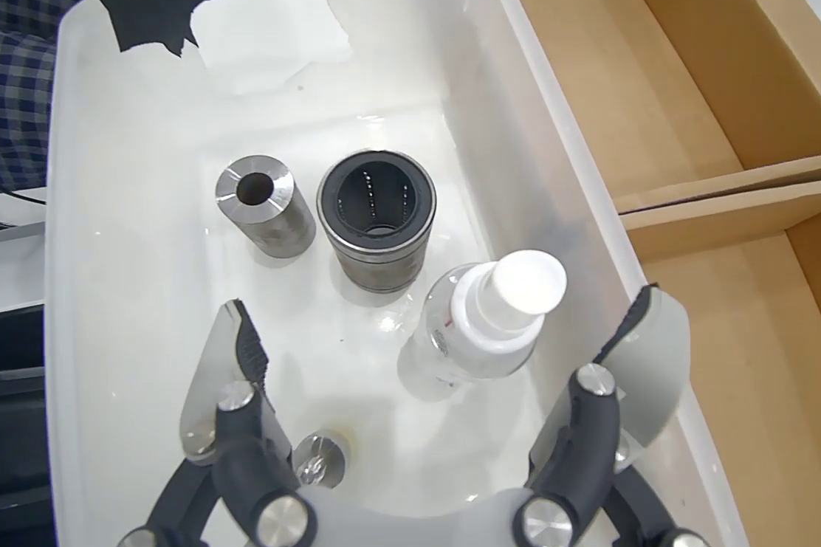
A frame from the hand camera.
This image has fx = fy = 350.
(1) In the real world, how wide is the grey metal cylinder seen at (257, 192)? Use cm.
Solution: 3 cm
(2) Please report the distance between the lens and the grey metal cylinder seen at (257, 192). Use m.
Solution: 0.18 m
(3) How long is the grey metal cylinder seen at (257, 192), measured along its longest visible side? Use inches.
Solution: 2 in
